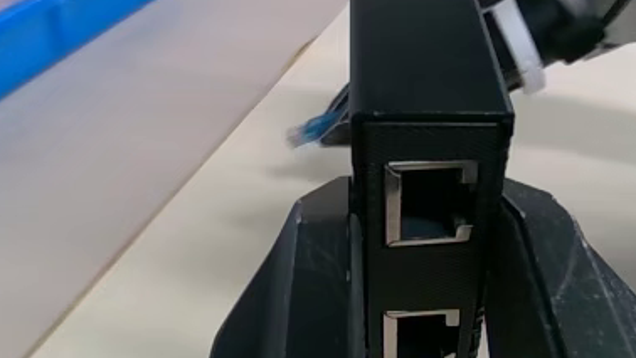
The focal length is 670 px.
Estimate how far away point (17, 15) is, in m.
0.44
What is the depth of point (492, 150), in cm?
7.9
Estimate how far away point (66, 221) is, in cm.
36.5
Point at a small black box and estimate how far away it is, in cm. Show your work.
Location: (431, 108)
Edges: (354, 171), (503, 171)
Size in the image = 503 - 354 = 149 px
True size: about 1.8 cm
Distance from the camera = focal length * true size / size in the image = 670 * 1.8 / 149 = 8.1 cm
